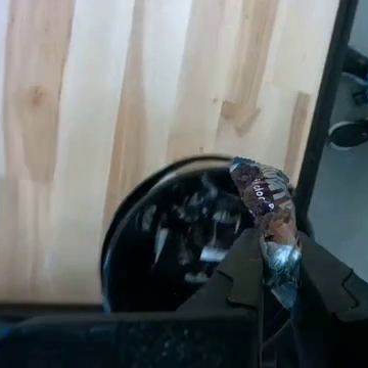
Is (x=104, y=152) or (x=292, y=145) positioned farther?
(x=292, y=145)

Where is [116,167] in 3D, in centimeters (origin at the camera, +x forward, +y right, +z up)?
(31.2, -5.9, 1.5)

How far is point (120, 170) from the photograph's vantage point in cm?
31.3

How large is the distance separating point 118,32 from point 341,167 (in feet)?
3.800

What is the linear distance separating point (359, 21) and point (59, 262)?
4.234 ft

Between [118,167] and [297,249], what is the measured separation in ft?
0.802

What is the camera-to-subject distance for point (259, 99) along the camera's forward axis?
0.315 metres

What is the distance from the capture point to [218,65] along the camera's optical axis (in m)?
0.304

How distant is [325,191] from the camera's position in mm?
1241

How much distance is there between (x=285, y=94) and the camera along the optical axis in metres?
0.317

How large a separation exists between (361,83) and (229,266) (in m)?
1.330

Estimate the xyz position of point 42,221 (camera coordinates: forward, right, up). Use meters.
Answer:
(0.314, -0.121, -0.033)

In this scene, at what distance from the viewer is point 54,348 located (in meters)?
0.039

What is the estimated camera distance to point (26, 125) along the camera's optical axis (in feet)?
0.972

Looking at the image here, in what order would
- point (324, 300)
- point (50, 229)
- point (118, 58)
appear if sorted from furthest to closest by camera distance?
point (50, 229), point (118, 58), point (324, 300)

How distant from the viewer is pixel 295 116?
323 mm

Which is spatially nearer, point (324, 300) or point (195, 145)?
point (324, 300)
